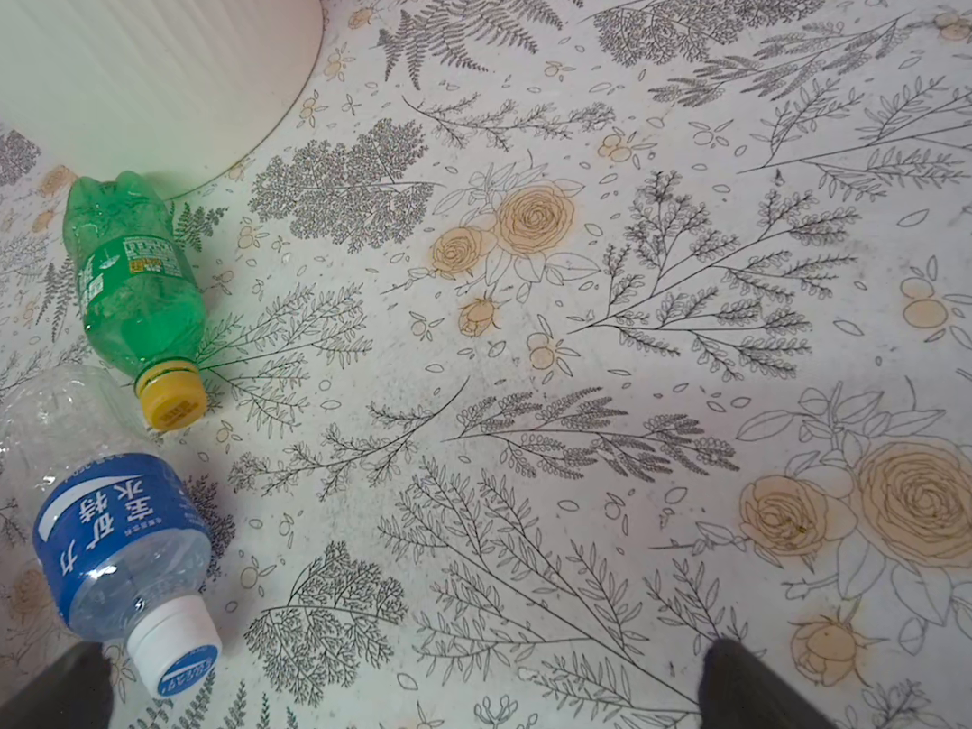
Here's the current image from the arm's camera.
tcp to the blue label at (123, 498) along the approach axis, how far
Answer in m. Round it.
0.14 meters
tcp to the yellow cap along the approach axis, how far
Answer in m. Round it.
0.19 meters
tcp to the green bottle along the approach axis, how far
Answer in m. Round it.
0.22 meters
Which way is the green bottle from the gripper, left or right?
left
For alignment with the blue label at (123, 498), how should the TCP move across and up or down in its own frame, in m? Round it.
left 0.11 meters, down 0.08 meters
